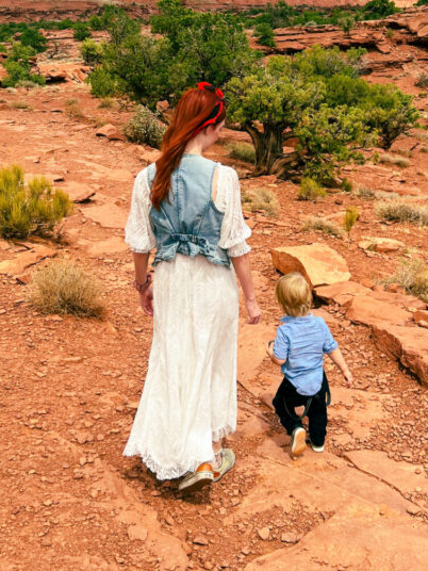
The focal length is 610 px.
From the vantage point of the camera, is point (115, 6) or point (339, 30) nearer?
point (339, 30)

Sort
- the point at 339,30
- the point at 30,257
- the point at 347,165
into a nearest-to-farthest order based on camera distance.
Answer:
the point at 30,257 < the point at 347,165 < the point at 339,30

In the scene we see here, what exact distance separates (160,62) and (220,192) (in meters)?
14.3

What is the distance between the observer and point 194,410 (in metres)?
3.15

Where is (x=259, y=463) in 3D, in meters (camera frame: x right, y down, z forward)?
(0.27, 1.00, 3.70)

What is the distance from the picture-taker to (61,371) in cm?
450

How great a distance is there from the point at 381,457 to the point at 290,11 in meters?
73.4

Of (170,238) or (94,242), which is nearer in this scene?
(170,238)

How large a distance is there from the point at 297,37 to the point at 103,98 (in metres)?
22.1

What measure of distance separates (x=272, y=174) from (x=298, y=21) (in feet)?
169

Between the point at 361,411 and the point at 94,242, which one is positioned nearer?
the point at 361,411

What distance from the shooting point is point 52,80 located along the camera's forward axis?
2496 centimetres

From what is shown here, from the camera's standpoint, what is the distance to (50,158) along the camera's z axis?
1177 cm

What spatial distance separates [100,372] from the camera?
4569mm

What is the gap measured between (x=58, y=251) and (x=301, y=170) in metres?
6.59

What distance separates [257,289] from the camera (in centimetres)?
639

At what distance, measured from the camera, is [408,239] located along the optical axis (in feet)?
28.7

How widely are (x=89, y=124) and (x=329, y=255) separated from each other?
432 inches

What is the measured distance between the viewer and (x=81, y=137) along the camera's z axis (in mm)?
14080

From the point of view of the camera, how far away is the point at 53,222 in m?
7.19

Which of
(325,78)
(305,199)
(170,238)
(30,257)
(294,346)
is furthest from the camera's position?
(325,78)

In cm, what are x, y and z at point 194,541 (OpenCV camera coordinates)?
(-9, 120, 315)

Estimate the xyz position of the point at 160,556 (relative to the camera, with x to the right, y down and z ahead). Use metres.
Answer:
(-0.24, 1.20, 3.00)
